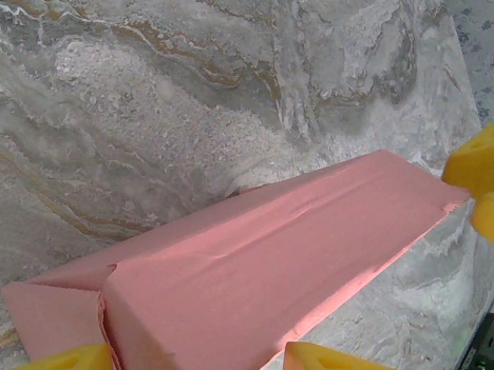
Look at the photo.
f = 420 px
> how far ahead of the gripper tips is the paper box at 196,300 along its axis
~15 mm
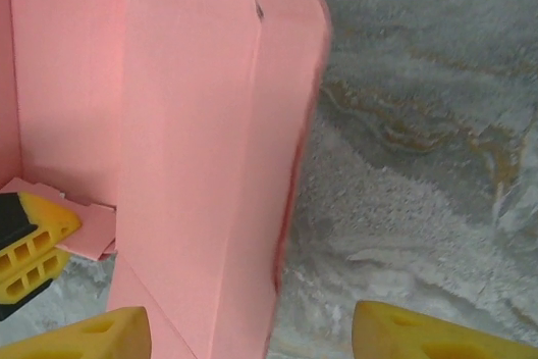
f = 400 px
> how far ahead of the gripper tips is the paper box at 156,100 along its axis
~101 mm
